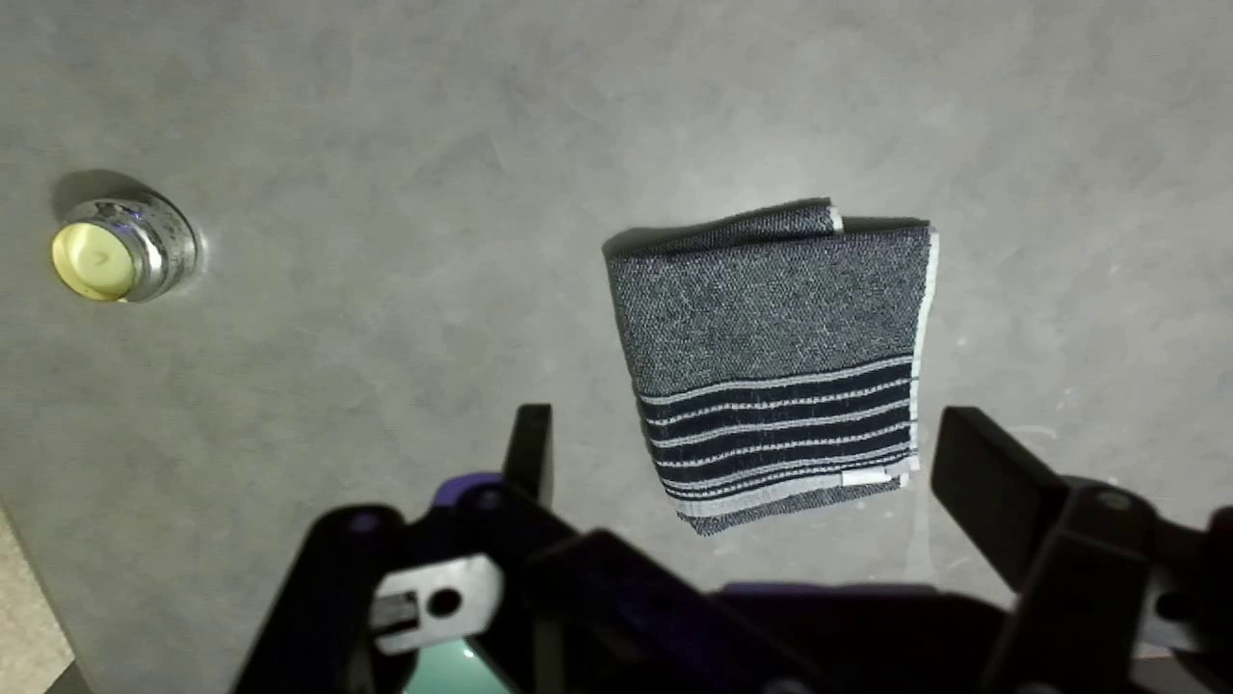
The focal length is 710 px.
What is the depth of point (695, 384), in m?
0.560
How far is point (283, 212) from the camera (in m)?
0.544
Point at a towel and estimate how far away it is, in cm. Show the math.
Position in the image: (773, 302)
Endpoints: (636, 396), (923, 326)
Size in the image = √((923 − 636)² + (396 − 326)²) = 295 px
True size ≈ 23.5 cm
Depth = focal length × true size / size in the image = 710 × 23.5 / 295 = 56.6 cm
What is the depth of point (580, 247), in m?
0.553
